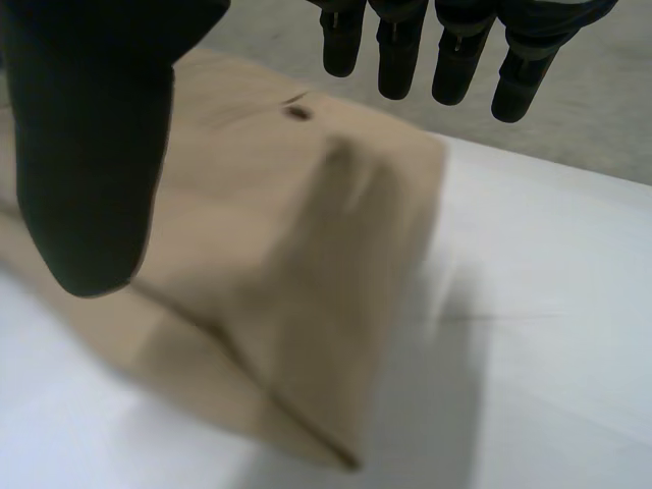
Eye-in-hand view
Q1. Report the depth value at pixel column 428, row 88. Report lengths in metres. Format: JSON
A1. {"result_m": 0.657}

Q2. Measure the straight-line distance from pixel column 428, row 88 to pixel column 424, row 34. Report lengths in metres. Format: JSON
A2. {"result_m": 0.081}

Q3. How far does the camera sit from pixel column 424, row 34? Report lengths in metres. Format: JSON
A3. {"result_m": 0.627}

